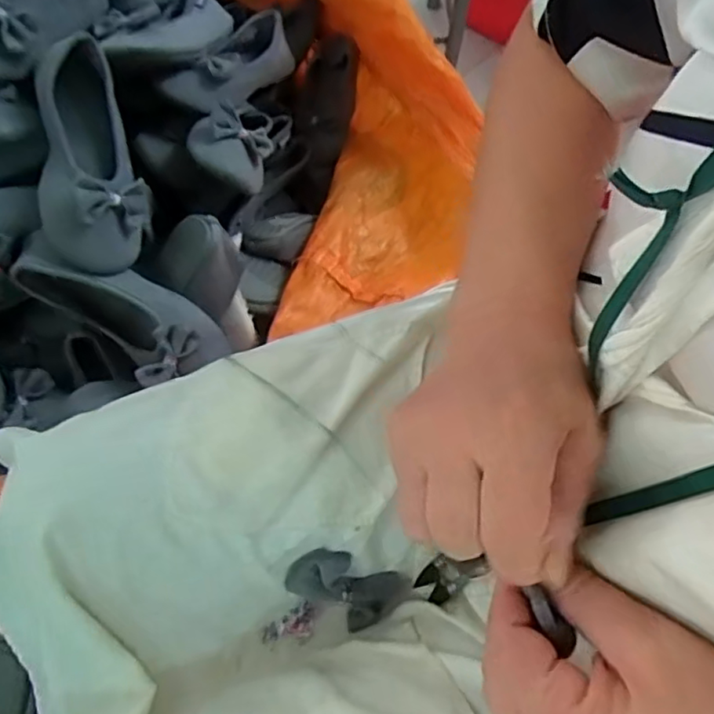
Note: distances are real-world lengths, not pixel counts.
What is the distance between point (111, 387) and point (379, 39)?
60.0cm

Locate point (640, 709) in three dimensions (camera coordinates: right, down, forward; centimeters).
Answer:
(9.9, 12.3, 21.0)

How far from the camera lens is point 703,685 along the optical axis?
21.4cm

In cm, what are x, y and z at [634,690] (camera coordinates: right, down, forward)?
(9.8, 11.8, 21.4)

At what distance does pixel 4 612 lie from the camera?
376mm

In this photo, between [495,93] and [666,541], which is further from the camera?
[495,93]

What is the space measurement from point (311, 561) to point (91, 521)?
131 mm

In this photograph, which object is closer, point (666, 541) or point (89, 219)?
point (666, 541)

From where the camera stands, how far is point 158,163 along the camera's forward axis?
735mm

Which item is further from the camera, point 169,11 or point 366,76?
point 366,76

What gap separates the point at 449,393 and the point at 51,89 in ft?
1.888

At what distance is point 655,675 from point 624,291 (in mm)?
138

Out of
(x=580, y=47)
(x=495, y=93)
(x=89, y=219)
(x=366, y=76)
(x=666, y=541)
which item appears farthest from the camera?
(x=366, y=76)

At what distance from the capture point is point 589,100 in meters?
0.318

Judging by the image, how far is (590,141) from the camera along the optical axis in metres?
0.319

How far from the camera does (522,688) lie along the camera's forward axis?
0.747ft

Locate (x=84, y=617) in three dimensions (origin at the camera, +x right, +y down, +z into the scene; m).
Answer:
(-0.152, 0.145, 0.336)

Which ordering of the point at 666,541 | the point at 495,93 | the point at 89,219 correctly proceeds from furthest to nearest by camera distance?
the point at 89,219, the point at 495,93, the point at 666,541

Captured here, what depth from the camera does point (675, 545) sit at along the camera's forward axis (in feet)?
0.677

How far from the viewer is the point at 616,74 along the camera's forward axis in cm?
30.4

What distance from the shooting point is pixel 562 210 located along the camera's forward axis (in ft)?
1.036

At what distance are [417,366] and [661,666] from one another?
210 mm

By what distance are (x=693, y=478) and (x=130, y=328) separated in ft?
1.838
